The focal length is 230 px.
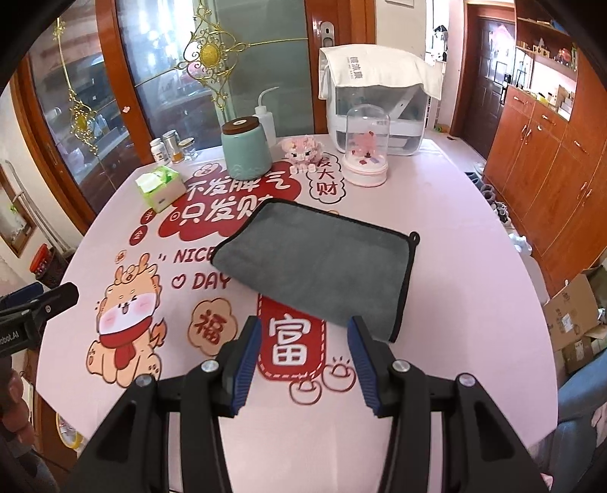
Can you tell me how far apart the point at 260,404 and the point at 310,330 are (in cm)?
12.0

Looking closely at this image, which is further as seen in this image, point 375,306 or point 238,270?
point 238,270

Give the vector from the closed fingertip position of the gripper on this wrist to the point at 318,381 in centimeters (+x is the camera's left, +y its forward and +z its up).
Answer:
(-1.7, 12.9, -11.1)

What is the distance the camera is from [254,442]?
0.698 ft

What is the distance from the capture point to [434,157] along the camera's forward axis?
1.823ft

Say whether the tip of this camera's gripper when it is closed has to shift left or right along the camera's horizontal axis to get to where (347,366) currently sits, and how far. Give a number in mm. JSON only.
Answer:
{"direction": "right", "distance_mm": 53}

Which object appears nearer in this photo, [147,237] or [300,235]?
[300,235]

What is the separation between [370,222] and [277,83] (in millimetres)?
547

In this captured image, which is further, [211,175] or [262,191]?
[211,175]

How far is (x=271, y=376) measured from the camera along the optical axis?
0.869ft

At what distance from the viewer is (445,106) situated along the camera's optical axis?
2.122 metres

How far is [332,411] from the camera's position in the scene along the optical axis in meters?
0.234

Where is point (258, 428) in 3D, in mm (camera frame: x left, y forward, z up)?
(56, 224, -203)

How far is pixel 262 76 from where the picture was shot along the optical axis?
1.783 ft

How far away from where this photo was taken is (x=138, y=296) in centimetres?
34.8

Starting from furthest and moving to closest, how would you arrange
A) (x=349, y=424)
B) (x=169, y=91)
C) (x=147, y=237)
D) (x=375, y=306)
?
1. (x=169, y=91)
2. (x=147, y=237)
3. (x=375, y=306)
4. (x=349, y=424)

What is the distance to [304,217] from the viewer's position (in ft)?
1.346

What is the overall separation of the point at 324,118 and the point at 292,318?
0.631 metres

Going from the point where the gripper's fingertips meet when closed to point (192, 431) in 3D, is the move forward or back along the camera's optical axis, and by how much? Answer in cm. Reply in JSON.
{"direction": "back", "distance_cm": 8.3}

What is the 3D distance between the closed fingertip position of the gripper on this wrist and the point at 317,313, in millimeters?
176

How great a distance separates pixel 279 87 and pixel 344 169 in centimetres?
39.1

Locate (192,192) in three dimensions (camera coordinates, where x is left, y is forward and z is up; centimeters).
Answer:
(28.5, 52.4, 17.5)

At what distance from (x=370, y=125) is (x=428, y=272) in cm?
29.7

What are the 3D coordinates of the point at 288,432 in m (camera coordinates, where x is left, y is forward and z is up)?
(0.019, 0.220, -0.203)

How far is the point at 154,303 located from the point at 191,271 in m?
0.088

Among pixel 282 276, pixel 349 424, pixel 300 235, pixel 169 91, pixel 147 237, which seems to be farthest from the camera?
pixel 169 91

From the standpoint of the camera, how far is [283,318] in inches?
12.29
